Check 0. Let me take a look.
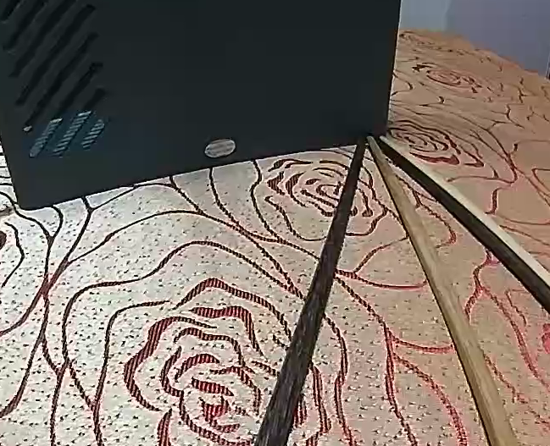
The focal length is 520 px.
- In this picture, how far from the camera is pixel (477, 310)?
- Depth: 183 mm.
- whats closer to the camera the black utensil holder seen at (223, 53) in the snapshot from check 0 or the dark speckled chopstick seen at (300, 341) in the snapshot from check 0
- Should be the dark speckled chopstick.
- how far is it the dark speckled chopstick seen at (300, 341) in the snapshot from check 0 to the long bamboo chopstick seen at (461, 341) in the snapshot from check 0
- Estimated: 56 mm.
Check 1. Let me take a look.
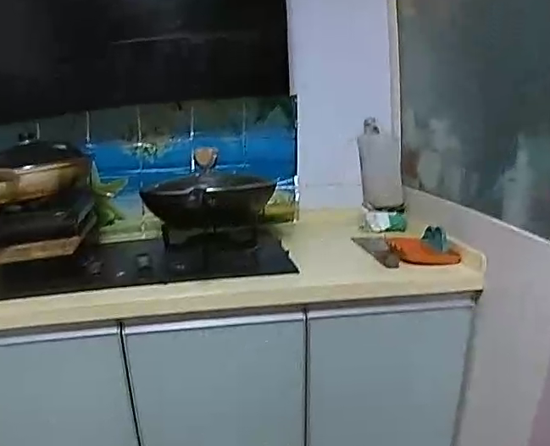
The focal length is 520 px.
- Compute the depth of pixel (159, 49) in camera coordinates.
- 1289 mm from the camera.
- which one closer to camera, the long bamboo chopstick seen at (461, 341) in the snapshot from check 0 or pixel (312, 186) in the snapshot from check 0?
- It's the long bamboo chopstick seen at (461, 341) in the snapshot from check 0.
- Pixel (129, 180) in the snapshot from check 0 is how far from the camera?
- It's roughly 254 mm from the lens.
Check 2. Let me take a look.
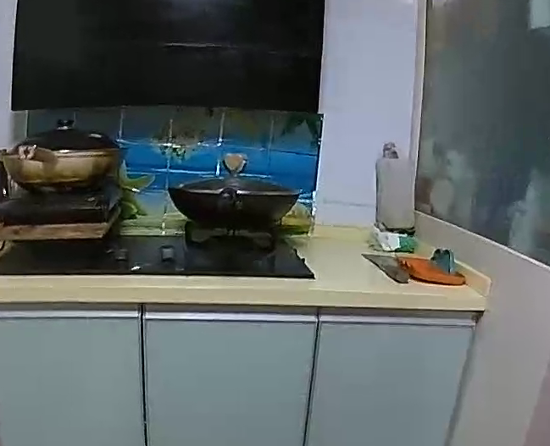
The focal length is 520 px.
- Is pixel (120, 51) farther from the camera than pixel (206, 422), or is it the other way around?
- Probably pixel (120, 51).
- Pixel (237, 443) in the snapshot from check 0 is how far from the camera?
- The camera is 132 mm from pixel (237, 443) in the snapshot from check 0.
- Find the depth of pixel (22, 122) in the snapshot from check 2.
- 1431 mm.
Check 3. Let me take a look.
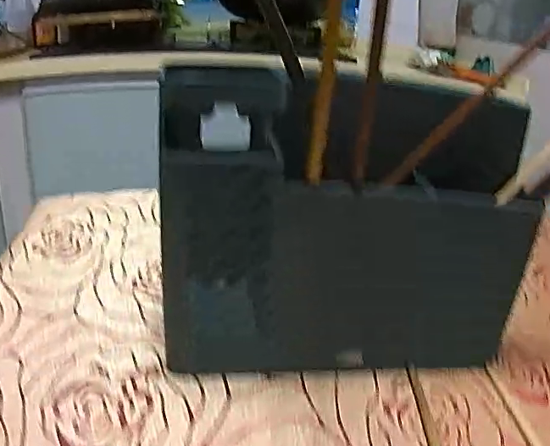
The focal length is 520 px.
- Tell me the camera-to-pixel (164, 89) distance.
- About 219 mm.
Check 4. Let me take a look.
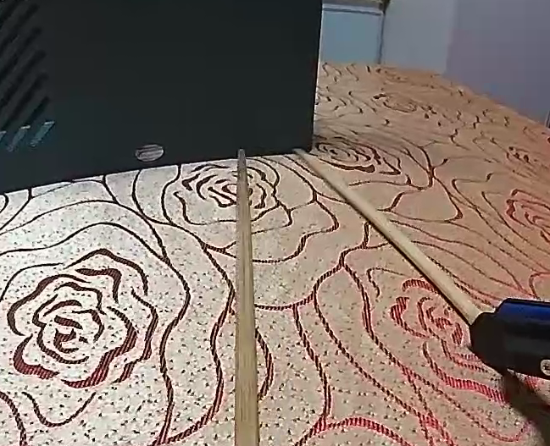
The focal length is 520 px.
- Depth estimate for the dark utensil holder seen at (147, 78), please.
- Its depth is about 280 mm.
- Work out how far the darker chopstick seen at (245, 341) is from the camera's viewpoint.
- The camera is 172 mm from the darker chopstick seen at (245, 341).
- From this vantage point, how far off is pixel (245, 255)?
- Looks like 221 mm.
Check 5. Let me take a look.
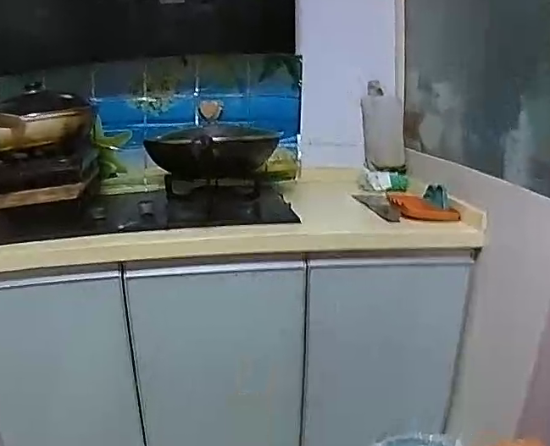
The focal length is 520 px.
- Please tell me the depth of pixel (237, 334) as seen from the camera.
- Around 1055 mm.
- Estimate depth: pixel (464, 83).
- Depth: 1165 mm.
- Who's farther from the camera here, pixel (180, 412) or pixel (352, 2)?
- I think pixel (352, 2).
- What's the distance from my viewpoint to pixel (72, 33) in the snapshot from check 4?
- It's about 252 mm away.
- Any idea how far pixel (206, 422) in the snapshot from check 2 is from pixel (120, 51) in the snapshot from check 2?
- Estimated: 986 mm.
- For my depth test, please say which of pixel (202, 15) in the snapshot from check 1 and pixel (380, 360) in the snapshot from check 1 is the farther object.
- Pixel (202, 15) in the snapshot from check 1 is further.
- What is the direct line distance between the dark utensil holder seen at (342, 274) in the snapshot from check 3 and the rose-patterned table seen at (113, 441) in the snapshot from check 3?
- I get 143 mm.
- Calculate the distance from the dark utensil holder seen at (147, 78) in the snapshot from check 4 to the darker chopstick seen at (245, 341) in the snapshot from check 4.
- Around 173 mm.
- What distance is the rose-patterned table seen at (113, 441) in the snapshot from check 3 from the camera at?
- Estimated at 229 mm.
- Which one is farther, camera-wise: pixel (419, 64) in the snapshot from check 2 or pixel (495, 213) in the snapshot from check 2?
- The more distant is pixel (419, 64) in the snapshot from check 2.
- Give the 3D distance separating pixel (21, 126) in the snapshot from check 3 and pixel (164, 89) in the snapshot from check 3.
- It comes to 1008 mm.
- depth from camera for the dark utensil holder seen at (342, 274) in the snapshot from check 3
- Approximately 265 mm.
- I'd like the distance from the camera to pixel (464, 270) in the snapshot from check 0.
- It's 203 mm away.
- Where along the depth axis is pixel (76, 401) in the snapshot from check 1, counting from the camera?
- It's roughly 972 mm from the lens.
